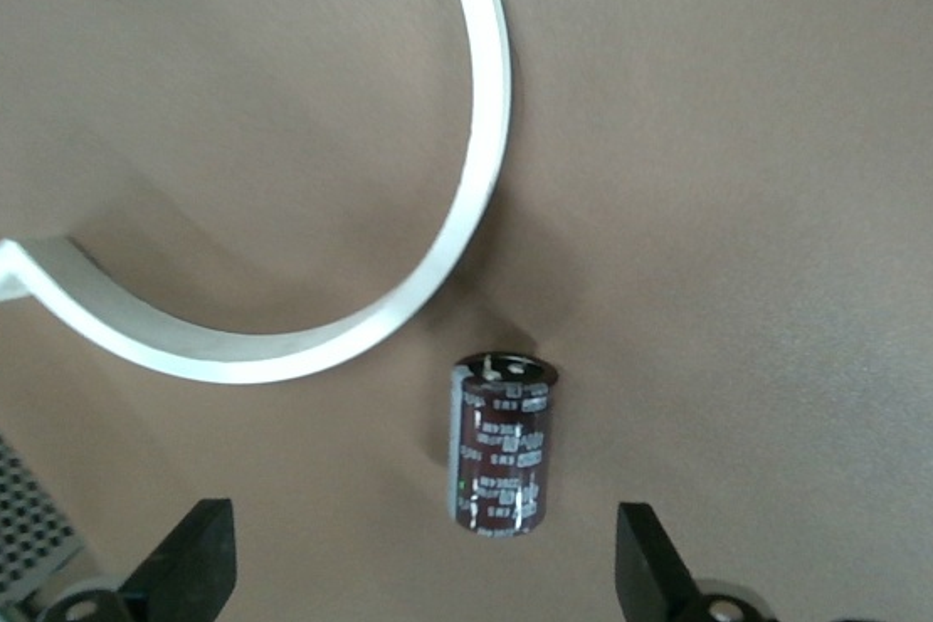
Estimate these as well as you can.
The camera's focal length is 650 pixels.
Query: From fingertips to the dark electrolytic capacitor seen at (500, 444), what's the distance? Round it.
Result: 3 cm
